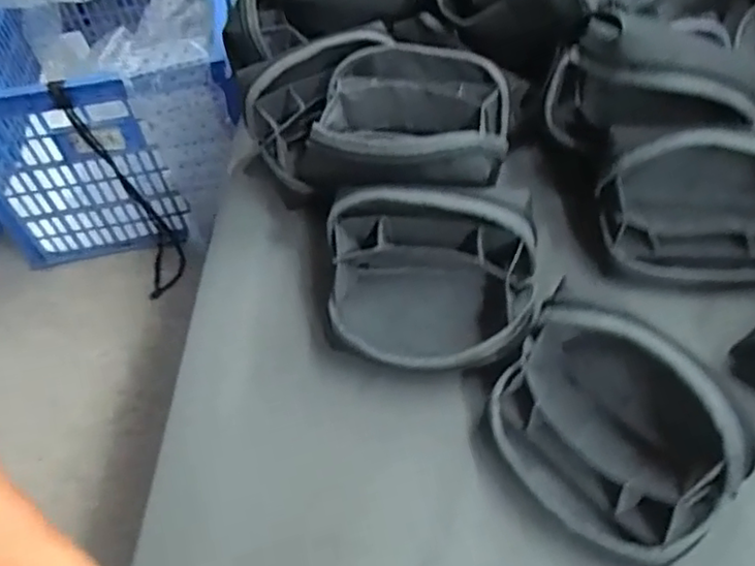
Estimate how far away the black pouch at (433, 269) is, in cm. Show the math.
Edges: (331, 279), (536, 279)
Physical size ≈ 16.6 cm
Apparent size = 536 - 331 = 205 px
Focal length ≈ 670 px
Distance from the camera = focal length × physical size / apparent size = 670 × 16.6 / 205 = 54.3 cm
